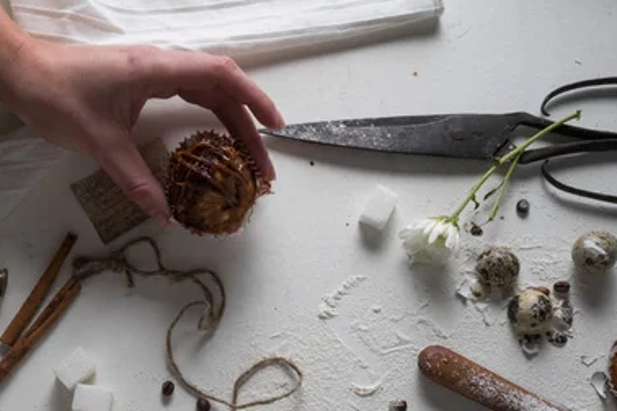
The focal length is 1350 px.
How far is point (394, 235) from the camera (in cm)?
82.0
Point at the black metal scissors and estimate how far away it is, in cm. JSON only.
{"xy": [503, 129], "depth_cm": 81.7}
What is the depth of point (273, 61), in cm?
84.0
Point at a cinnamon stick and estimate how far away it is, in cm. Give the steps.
Position in the image: (38, 292)
Endpoints: (5, 344), (74, 235)
Apparent size = sqrt((74 - 5)**2 + (344 - 235)**2) = 129 px
Real size ~ 7.8 cm
Distance from the camera = focal length * real size / apparent size = 1350 * 7.8 / 129 = 81.6 cm
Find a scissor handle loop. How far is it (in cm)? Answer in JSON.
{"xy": [616, 147], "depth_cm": 81.9}
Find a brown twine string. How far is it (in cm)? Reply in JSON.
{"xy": [203, 325], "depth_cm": 81.1}
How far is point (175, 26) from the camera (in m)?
0.835
